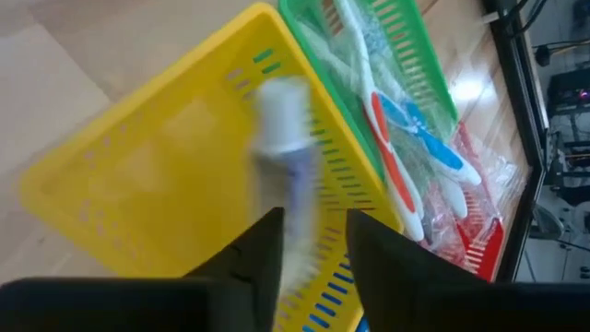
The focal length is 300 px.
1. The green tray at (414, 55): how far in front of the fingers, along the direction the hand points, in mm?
Roughly 142 millimeters ahead of the tips.
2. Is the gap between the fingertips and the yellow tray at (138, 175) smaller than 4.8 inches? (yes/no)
yes
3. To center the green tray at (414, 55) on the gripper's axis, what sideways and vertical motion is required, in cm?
Move the gripper 8.1 centimeters to the right and 5.7 centimeters up.
